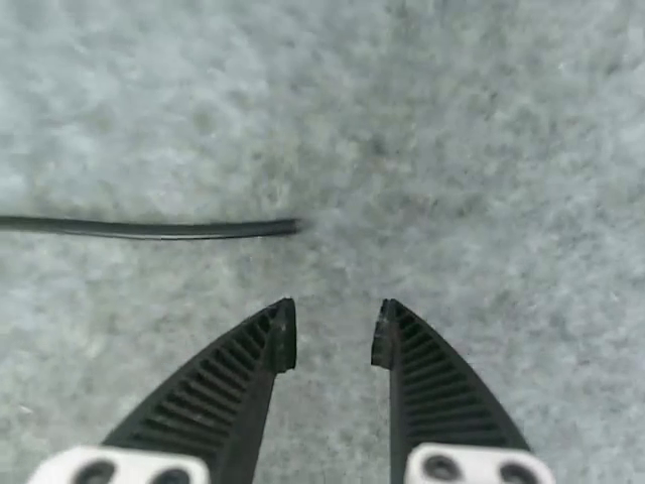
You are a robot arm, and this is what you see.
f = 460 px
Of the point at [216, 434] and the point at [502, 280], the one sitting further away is the point at [502, 280].
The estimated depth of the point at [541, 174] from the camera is 12.9 cm.
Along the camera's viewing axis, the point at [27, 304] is 13.9 cm out.
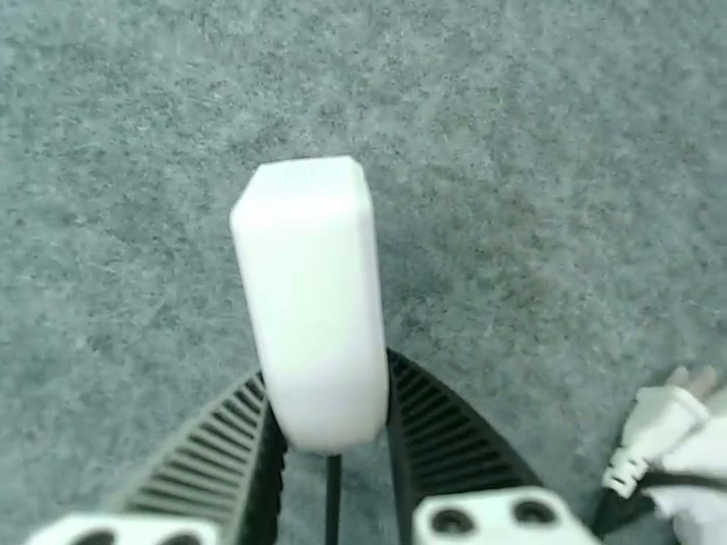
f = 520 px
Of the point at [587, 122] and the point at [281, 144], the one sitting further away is the point at [587, 122].
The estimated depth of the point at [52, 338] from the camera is 13.1 cm.
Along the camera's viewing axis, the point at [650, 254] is 18.0 cm out.
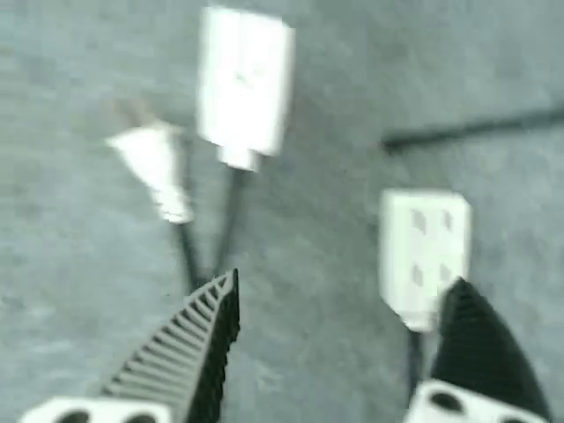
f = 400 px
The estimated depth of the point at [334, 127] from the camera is 16.7 cm.
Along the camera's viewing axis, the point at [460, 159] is 17.3 cm out.
